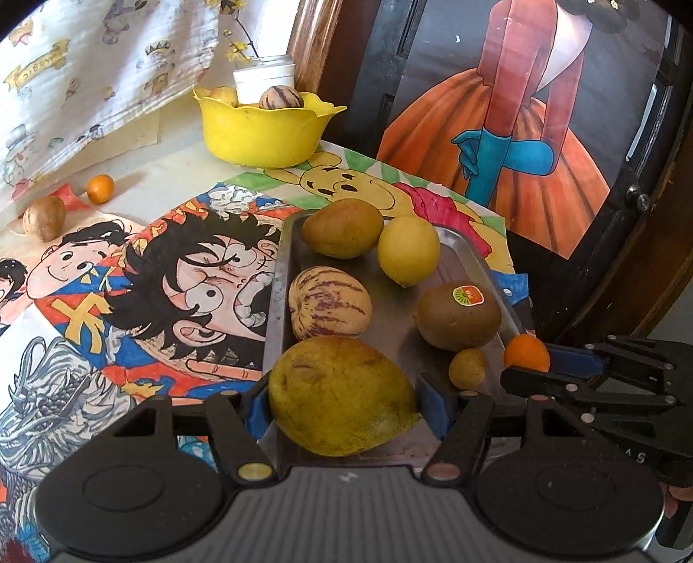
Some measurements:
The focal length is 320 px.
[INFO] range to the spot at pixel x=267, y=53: 17.7 inches
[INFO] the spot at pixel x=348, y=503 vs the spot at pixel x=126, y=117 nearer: the spot at pixel x=348, y=503
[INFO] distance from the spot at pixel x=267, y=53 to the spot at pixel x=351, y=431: 24.6 inches
